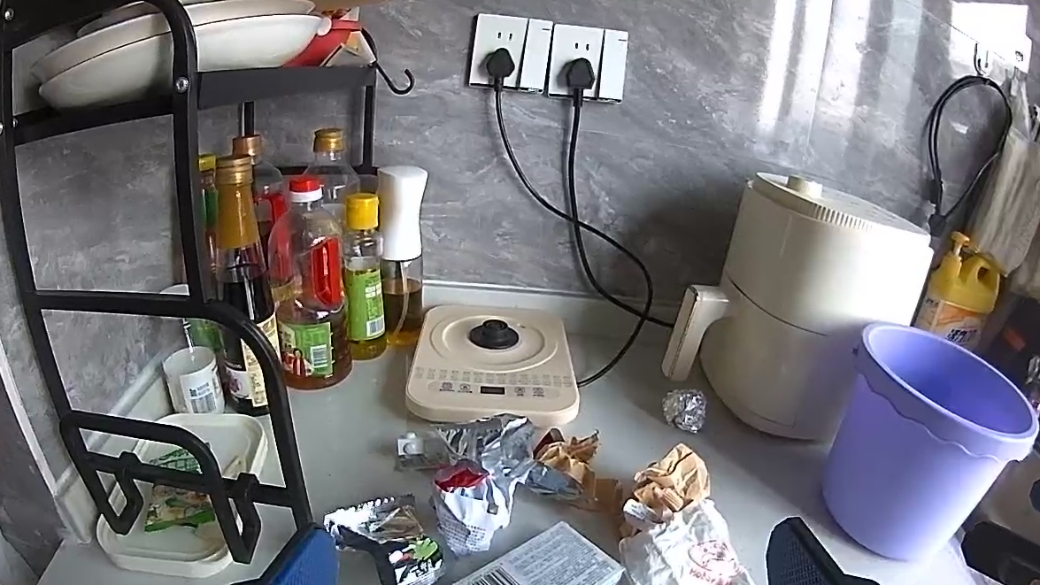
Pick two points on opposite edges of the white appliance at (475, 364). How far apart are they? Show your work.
Physical size ≈ 16.9 cm
Edges: (413, 361), (573, 369)
Apparent size = √((573 − 413)² + (369 − 361)²) = 160 px
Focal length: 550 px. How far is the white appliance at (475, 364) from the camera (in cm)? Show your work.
Distance = focal length × physical size ÷ apparent size = 550 × 16.9 ÷ 160 = 58.1 cm
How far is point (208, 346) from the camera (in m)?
0.447
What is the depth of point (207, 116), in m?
0.458
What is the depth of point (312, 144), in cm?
57.0
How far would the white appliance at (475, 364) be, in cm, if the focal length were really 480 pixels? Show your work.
Distance = focal length × physical size ÷ apparent size = 480 × 16.9 ÷ 160 = 50.7 cm
